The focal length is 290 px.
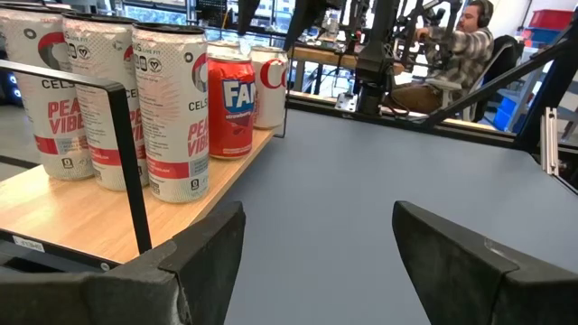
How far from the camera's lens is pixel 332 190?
1.480ft

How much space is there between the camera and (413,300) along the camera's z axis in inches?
11.04

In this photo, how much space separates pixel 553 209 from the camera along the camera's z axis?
482mm

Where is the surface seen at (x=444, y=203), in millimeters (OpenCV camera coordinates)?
(239, 57, 453)

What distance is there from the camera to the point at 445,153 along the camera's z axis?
66.3cm

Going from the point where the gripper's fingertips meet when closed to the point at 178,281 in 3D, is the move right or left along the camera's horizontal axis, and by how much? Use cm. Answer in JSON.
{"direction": "left", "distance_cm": 3.3}

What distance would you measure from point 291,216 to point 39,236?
250 mm

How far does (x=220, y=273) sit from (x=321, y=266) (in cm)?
24.2

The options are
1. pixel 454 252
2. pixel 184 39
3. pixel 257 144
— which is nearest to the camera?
pixel 454 252

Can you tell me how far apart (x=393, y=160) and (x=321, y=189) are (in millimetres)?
216

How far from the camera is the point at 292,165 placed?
508mm

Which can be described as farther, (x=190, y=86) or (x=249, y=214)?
(x=249, y=214)

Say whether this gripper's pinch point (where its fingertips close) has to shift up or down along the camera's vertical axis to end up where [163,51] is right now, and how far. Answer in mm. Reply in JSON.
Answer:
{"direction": "up", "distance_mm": 109}

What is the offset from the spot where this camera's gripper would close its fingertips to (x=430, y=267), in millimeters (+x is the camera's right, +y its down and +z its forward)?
(29, 10, -27)

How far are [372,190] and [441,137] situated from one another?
414 mm

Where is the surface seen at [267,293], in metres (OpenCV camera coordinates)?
(-0.022, 0.115, 0.265)

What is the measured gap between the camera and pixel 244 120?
0.35m

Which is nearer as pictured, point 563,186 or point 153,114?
point 153,114

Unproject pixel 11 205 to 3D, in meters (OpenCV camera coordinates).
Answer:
(-0.250, 0.034, 0.258)

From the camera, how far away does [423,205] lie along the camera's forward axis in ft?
1.45

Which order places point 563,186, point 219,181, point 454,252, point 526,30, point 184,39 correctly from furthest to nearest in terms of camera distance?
point 526,30 → point 563,186 → point 219,181 → point 184,39 → point 454,252

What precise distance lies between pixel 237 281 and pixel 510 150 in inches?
31.32

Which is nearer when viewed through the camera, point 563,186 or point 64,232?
point 64,232

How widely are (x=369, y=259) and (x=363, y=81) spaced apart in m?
0.51

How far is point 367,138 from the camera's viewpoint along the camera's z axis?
68.7 centimetres

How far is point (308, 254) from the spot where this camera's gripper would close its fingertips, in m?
0.22

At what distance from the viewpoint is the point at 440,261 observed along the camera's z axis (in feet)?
0.26
